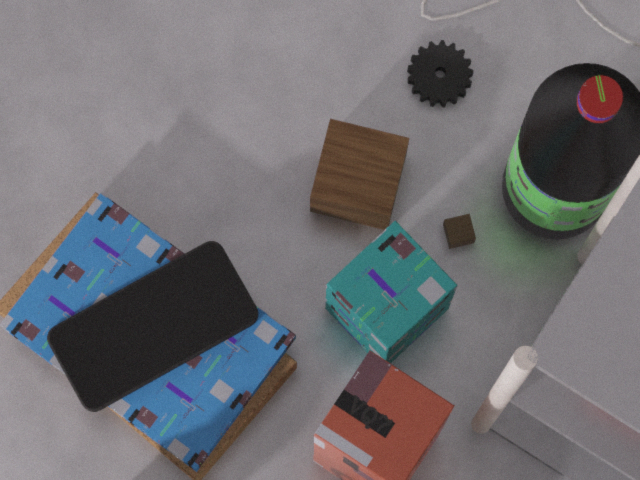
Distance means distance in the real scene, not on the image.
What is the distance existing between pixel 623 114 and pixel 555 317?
0.719ft

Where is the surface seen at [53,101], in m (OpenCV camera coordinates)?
(-0.218, -0.113, 1.996)

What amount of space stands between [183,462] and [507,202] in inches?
13.19

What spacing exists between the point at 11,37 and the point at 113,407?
333 millimetres

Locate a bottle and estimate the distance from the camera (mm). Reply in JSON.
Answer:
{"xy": [572, 150], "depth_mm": 1726}

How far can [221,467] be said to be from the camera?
1944mm

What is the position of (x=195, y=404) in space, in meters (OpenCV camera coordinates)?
(-0.096, 0.127, 1.887)

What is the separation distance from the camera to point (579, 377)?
1547 millimetres

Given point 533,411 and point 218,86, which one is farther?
point 218,86

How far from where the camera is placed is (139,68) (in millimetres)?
2001

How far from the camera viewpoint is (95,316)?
74.44 inches

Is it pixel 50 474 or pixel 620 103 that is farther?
pixel 50 474

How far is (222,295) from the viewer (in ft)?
6.215

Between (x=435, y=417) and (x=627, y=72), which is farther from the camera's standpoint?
(x=627, y=72)

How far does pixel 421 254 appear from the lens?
72.77 inches

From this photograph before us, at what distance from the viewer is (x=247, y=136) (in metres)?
1.992

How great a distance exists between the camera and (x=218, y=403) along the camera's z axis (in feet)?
6.193

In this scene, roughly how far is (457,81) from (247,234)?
0.695ft

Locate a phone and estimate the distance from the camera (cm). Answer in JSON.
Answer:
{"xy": [152, 326], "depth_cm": 189.0}
